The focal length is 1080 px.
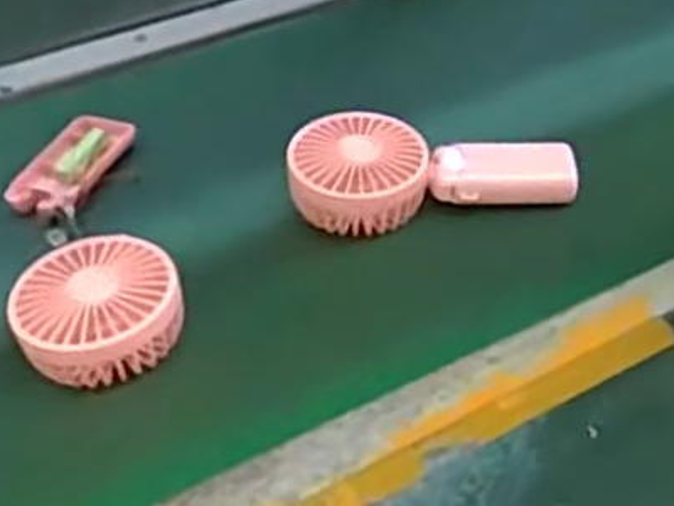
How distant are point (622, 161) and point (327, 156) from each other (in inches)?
8.51

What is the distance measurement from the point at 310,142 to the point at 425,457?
23.6 centimetres

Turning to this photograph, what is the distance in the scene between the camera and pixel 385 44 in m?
0.891

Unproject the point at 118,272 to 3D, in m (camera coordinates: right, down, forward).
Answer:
(-0.120, 0.011, 0.638)

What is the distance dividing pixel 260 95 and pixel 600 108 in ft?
0.858

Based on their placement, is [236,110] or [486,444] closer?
[486,444]

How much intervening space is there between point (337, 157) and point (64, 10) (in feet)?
1.406

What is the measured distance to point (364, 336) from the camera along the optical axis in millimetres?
689

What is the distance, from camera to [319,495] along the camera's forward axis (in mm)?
551

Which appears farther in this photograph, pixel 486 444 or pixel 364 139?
pixel 364 139

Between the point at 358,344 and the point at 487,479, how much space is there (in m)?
0.168

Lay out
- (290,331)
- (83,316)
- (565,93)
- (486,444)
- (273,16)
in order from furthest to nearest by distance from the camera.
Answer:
(273,16) → (565,93) → (290,331) → (83,316) → (486,444)

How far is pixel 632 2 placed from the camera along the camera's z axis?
0.877 meters

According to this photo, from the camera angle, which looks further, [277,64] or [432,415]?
[277,64]

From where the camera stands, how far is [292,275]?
2.351 ft

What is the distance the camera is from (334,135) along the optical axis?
2.309ft

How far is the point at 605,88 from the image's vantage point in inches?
31.74

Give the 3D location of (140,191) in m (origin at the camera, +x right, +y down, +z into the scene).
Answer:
(-0.131, -0.042, 0.766)

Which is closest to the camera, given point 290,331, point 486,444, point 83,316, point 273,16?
point 486,444

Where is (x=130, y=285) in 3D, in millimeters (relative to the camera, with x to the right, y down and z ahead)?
(-112, 18, 630)

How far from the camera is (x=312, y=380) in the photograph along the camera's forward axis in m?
0.678

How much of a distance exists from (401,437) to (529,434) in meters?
0.067

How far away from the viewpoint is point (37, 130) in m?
0.809
